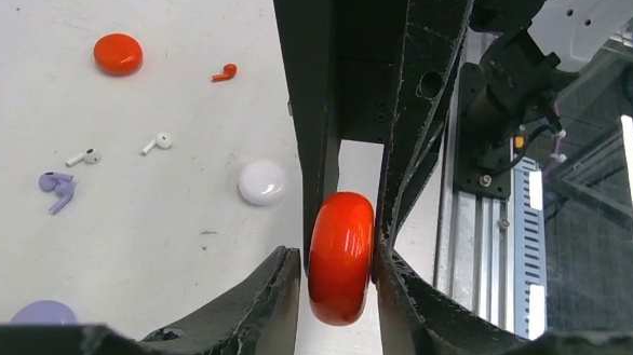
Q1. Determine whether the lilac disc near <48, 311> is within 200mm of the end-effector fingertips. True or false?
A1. false

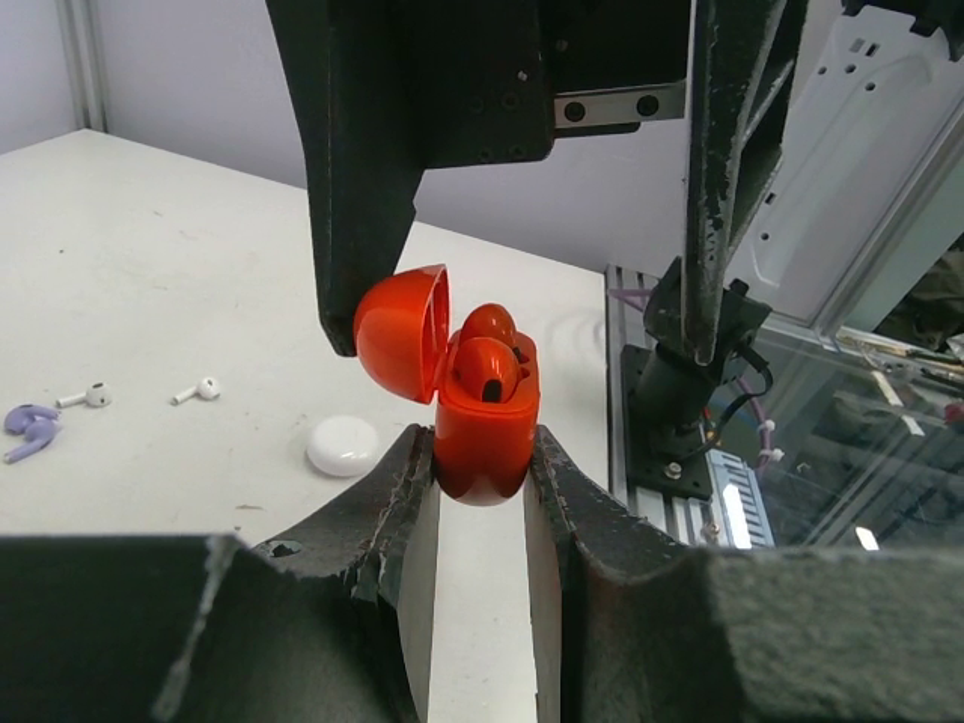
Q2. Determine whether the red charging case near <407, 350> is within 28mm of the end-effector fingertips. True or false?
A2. false

